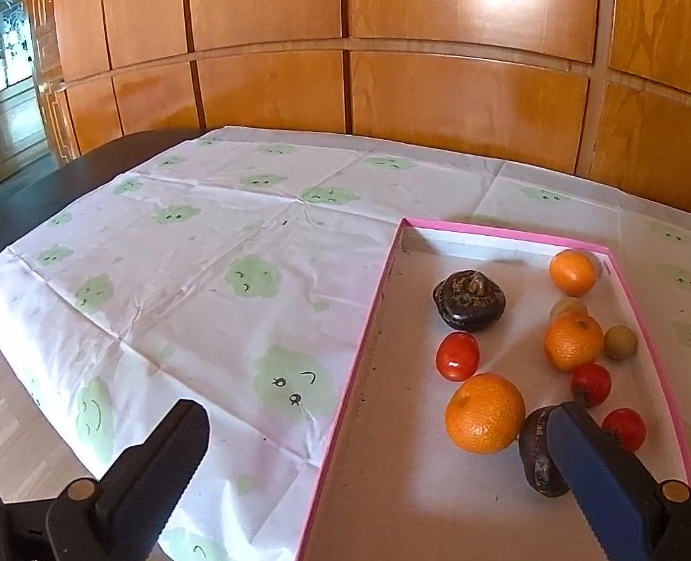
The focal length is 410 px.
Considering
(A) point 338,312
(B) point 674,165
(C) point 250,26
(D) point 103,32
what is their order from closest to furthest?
(A) point 338,312 → (B) point 674,165 → (C) point 250,26 → (D) point 103,32

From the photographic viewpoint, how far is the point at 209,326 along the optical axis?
28.8 cm

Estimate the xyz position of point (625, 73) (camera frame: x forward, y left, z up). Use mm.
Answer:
(389, -361, 276)

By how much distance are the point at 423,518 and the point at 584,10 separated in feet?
1.863

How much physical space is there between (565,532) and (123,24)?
3.867 ft

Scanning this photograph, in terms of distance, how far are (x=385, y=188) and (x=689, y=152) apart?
43.0 cm

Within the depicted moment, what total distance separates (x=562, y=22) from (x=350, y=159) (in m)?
0.349

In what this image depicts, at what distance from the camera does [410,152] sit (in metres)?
0.549

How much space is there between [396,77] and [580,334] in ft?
1.612

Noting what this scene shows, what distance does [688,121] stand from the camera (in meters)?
0.366

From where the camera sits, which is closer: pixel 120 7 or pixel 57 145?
pixel 120 7

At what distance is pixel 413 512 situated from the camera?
0.169 metres

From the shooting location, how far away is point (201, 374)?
24.9 cm

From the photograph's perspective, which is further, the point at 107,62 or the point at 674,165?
the point at 107,62

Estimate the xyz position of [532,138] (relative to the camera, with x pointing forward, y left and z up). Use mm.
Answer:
(510, -262, 203)

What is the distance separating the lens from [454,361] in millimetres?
219

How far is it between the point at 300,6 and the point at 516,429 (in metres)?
0.670

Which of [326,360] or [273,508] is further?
[326,360]

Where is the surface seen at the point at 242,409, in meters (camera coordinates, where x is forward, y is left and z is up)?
(0.226, 0.062, -0.075)

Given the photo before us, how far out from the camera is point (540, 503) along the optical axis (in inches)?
6.46

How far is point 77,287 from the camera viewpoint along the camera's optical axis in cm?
34.1

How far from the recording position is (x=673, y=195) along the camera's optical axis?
43.1 cm

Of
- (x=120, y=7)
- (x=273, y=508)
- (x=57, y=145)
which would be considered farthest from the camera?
(x=57, y=145)
